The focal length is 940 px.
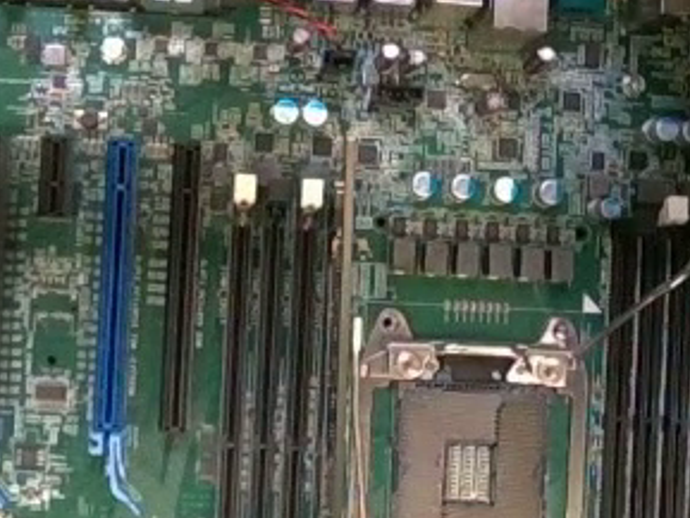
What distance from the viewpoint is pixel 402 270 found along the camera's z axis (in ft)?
0.996

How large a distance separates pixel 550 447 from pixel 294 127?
5.24 inches

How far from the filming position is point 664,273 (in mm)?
318

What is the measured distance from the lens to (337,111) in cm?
30.5

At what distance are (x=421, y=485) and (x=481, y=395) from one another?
0.115 ft

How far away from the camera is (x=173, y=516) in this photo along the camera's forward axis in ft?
0.968

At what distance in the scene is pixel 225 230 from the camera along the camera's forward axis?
11.79 inches

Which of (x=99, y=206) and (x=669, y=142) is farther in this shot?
(x=669, y=142)

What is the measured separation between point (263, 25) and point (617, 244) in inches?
5.32

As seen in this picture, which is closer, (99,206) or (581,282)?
(99,206)

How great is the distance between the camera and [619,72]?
320 mm

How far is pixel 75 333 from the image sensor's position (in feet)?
0.958

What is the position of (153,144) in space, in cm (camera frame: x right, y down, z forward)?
(-6.1, -3.7, 29.7)

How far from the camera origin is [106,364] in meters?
0.283

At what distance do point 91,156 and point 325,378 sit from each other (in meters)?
0.103

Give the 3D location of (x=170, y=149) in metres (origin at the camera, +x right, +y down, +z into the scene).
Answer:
(-0.056, -0.035, 0.297)

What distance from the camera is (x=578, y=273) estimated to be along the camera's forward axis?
316 millimetres

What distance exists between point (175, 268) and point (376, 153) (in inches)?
2.93

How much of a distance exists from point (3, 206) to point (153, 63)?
6.6 cm

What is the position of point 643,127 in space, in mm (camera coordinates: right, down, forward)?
(98, -43, 321)
